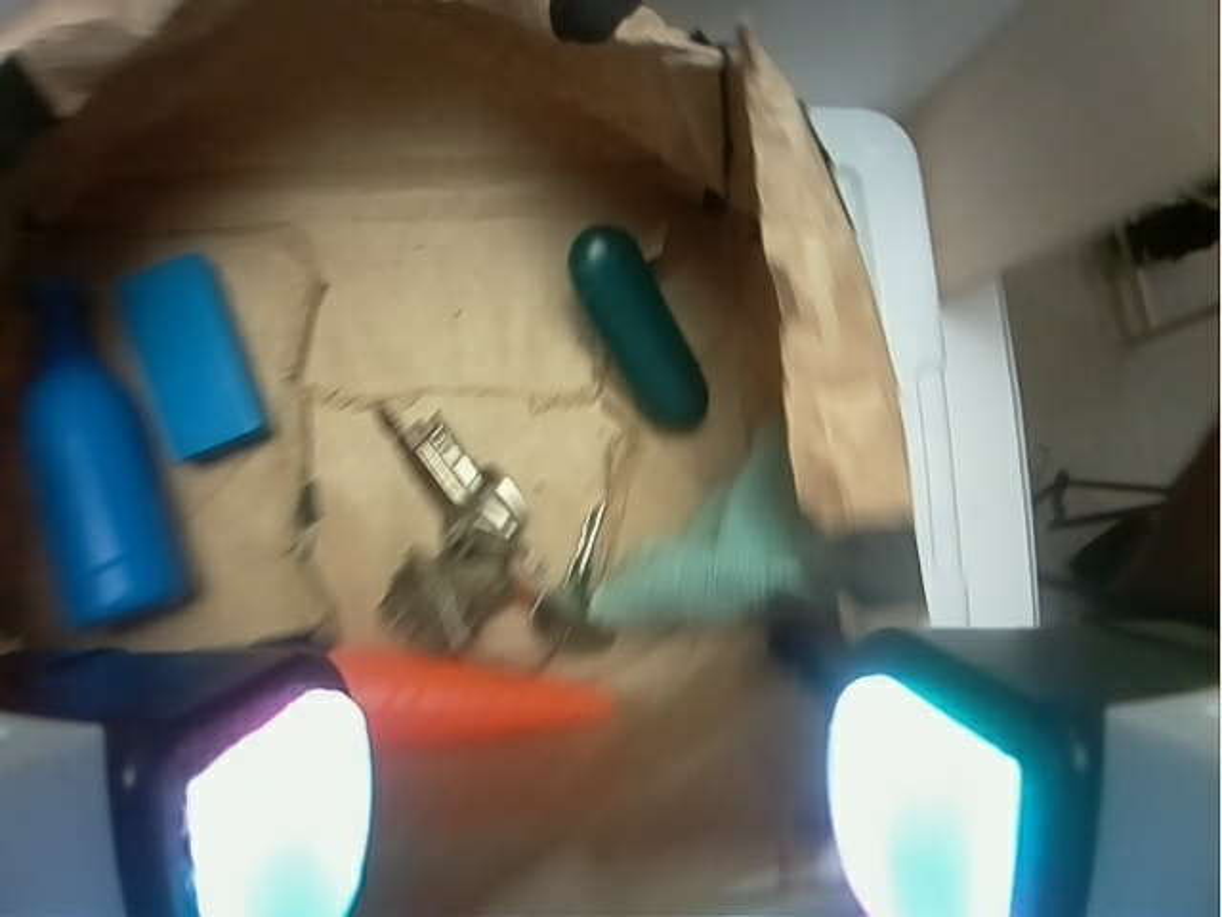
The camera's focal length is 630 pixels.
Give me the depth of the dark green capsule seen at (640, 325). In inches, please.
Estimated at 8.1 in.
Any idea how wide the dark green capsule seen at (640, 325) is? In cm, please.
Somewhere near 2.4 cm.
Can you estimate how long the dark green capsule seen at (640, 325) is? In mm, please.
Probably 74 mm.
